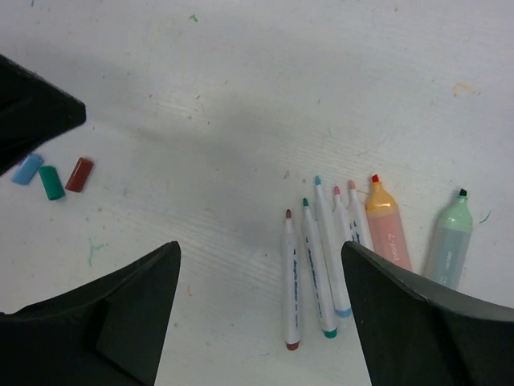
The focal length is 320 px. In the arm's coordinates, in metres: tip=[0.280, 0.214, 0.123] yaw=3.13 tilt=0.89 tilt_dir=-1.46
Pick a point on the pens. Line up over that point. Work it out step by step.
Pens: pixel (321, 257)
Going straight down, the gripper lands at: (282, 220)
Offset right in the picture ≈ 0.031 m
Offset up in the picture ≈ -0.029 m
Picture right, in the arm's axes = (cos(yaw), sin(yaw)) = (cos(3.13), sin(3.13)) = (-1.000, 0.012)
Picture up, in the arm's axes = (-sin(yaw), cos(yaw)) = (-0.012, -1.000)
Move = offset right × picture right + offset up × picture up = 0.031 × (-1.000, 0.012) + (-0.029) × (-0.012, -1.000) = (-0.031, 0.029) m
Target = tip + move = (0.280, 0.214) + (-0.031, 0.029) = (0.249, 0.243) m
Distance to move = √((-0.031)² + 0.029²) = 0.042 m
Lined up before moving (within 0.02 m)? 0.042 ≥ 0.02, so no
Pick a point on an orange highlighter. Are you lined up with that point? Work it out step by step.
Orange highlighter: pixel (385, 233)
Going straight down, the gripper lands at: (282, 220)
Offset right in the picture ≈ 0.079 m
Offset up in the picture ≈ -0.009 m
Picture right, in the arm's axes = (cos(yaw), sin(yaw)) = (cos(3.13), sin(3.13)) = (-1.000, 0.012)
Picture up, in the arm's axes = (-sin(yaw), cos(yaw)) = (-0.012, -1.000)
Move = offset right × picture right + offset up × picture up = 0.079 × (-1.000, 0.012) + (-0.009) × (-0.012, -1.000) = (-0.079, 0.010) m
Target = tip + move = (0.280, 0.214) + (-0.079, 0.010) = (0.201, 0.224) m
Distance to move = √((-0.079)² + 0.010²) = 0.080 m
Lined up (within 0.02 m)? 0.080 ≥ 0.02, so no
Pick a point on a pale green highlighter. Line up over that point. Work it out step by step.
Pale green highlighter: pixel (448, 241)
Going straight down, the gripper lands at: (282, 220)
Offset right in the picture ≈ 0.125 m
Offset up in the picture ≈ -0.015 m
Picture right, in the arm's axes = (cos(yaw), sin(yaw)) = (cos(3.13), sin(3.13)) = (-1.000, 0.012)
Picture up, in the arm's axes = (-sin(yaw), cos(yaw)) = (-0.012, -1.000)
Move = offset right × picture right + offset up × picture up = 0.125 × (-1.000, 0.012) + (-0.015) × (-0.012, -1.000) = (-0.125, 0.017) m
Target = tip + move = (0.280, 0.214) + (-0.125, 0.017) = (0.155, 0.231) m
Distance to move = √((-0.125)² + 0.017²) = 0.126 m
Lined up before moving (within 0.02 m)? 0.126 ≥ 0.02, so no
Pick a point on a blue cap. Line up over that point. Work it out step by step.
Blue cap: pixel (27, 169)
Going straight down, the gripper lands at: (282, 220)
Offset right in the picture ≈ -0.234 m
Offset up in the picture ≈ 0.045 m
Picture right, in the arm's axes = (cos(yaw), sin(yaw)) = (cos(3.13), sin(3.13)) = (-1.000, 0.012)
Picture up, in the arm's axes = (-sin(yaw), cos(yaw)) = (-0.012, -1.000)
Move = offset right × picture right + offset up × picture up = -0.234 × (-1.000, 0.012) + 0.045 × (-0.012, -1.000) = (0.233, -0.048) m
Target = tip + move = (0.280, 0.214) + (0.233, -0.048) = (0.513, 0.166) m
Distance to move = √(0.233² + (-0.048)²) = 0.238 m
Lined up before moving (within 0.02 m)? 0.238 ≥ 0.02, so no
